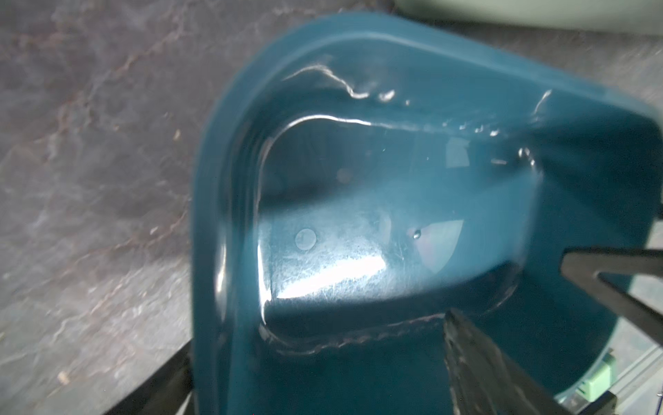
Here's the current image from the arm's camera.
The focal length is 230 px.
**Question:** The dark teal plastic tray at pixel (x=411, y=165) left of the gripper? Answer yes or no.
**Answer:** no

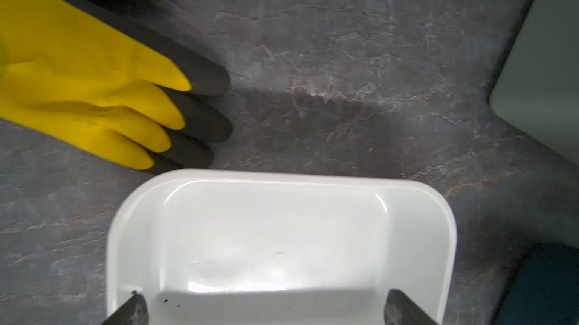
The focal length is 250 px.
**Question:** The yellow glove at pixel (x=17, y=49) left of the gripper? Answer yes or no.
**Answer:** yes

